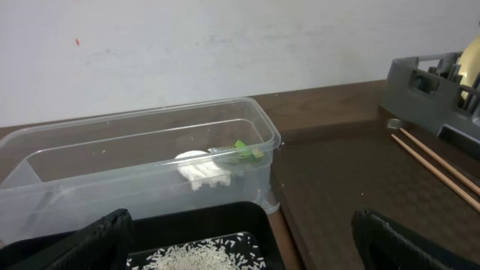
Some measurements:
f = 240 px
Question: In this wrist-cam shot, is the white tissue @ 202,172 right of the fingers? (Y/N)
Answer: N

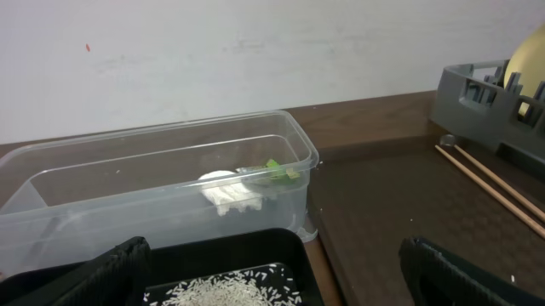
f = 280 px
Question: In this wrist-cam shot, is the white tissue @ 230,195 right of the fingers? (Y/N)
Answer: N

